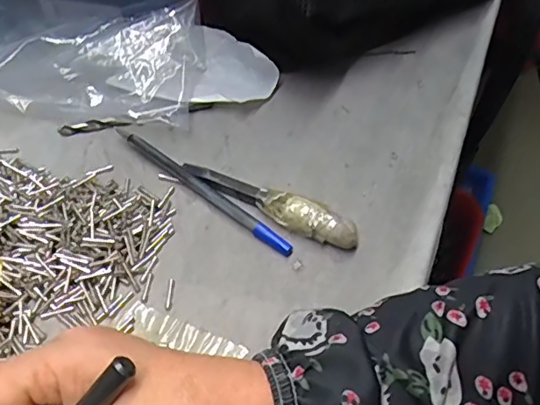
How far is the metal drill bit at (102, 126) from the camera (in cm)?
35.6
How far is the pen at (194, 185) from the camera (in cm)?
32.6
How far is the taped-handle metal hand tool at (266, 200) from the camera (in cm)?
31.5
